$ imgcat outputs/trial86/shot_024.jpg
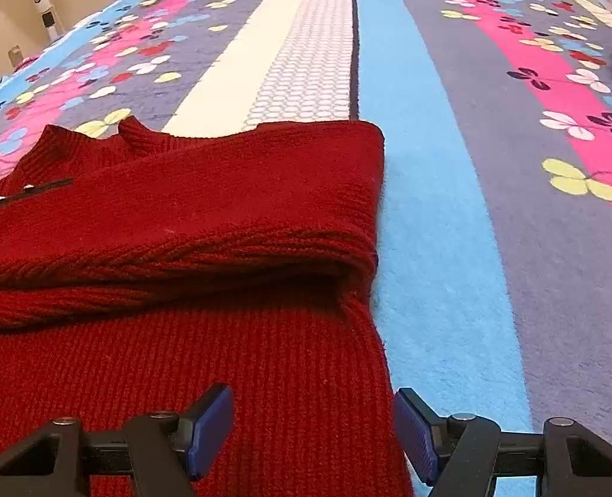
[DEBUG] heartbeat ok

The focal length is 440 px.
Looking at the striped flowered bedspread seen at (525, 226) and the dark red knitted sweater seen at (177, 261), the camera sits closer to the dark red knitted sweater.
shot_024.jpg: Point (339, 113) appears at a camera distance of 42.8cm.
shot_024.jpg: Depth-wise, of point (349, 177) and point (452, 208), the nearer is point (349, 177).
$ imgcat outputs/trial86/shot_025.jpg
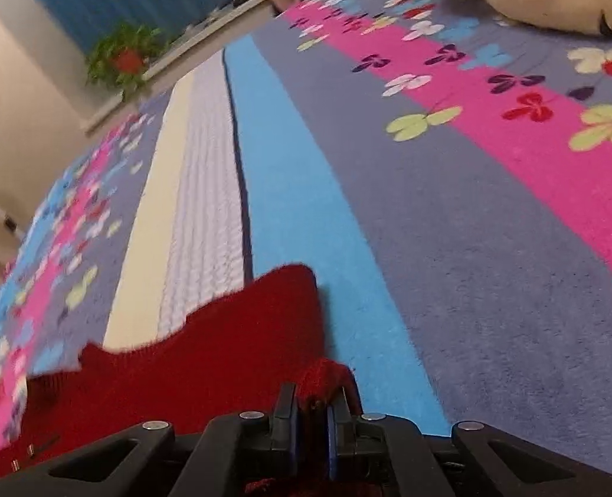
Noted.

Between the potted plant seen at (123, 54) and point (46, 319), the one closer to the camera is point (46, 319).
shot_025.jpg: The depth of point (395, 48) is 62.7cm.
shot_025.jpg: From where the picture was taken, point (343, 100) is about 56.3cm away.
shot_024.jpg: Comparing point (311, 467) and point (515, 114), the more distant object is point (515, 114).
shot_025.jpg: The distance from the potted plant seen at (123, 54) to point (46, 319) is 170.9cm.
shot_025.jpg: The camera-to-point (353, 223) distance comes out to 36.0cm.
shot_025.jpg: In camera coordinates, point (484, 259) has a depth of 26.4cm.
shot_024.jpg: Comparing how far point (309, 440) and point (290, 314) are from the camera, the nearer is point (309, 440).
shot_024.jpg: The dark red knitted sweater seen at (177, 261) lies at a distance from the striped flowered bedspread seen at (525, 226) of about 23.6cm.
